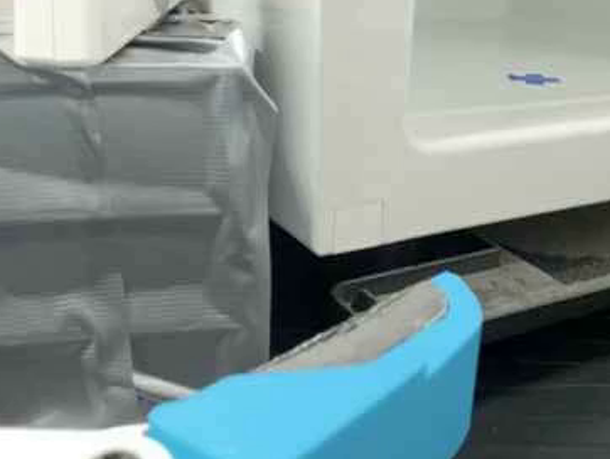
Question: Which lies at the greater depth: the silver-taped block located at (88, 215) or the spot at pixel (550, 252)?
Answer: spot at pixel (550, 252)

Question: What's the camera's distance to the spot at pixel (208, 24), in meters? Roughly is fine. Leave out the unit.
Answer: 0.23

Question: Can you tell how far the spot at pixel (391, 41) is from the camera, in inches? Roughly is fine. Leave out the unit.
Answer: 9

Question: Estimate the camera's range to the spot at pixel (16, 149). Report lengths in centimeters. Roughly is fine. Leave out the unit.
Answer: 20

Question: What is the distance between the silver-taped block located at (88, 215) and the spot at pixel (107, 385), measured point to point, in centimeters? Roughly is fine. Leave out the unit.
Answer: 6

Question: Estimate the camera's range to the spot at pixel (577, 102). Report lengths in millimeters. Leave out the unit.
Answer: 317

